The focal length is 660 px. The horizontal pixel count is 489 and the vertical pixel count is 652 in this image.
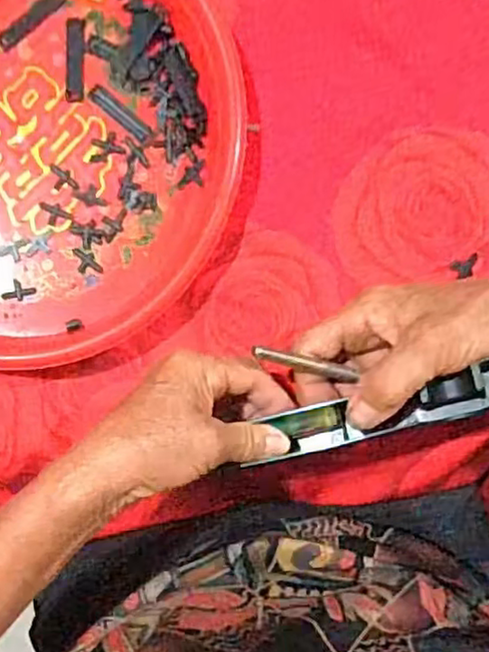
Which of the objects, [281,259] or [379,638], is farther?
[281,259]

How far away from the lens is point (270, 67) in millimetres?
423

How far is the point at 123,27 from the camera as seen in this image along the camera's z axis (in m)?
0.420

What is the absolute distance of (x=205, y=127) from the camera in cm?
41.7

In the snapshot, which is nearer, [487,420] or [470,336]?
[470,336]

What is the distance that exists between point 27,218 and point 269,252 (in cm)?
14.5

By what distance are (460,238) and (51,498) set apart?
10.80 inches

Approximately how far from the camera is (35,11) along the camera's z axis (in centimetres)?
41.9

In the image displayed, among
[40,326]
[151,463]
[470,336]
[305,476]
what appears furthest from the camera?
[305,476]

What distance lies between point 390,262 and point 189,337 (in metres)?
0.123

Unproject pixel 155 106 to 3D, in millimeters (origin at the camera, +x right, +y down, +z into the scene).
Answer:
(-55, -122, 417)

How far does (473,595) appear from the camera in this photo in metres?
0.411

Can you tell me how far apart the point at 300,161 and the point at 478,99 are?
10.1 cm

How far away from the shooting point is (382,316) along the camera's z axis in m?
0.353

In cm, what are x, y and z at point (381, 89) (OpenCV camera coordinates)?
(7.3, -12.5, 42.5)

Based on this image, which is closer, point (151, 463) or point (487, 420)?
point (151, 463)

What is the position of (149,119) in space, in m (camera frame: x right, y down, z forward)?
(-0.058, -0.114, 0.416)

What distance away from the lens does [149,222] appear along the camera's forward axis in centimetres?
41.0

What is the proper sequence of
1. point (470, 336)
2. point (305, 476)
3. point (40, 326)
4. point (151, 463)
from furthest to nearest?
point (305, 476) > point (40, 326) > point (470, 336) > point (151, 463)

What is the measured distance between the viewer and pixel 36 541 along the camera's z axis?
0.924ft

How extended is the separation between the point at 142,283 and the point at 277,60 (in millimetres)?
144

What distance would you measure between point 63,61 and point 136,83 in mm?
44

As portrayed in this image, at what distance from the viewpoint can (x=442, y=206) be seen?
418 mm
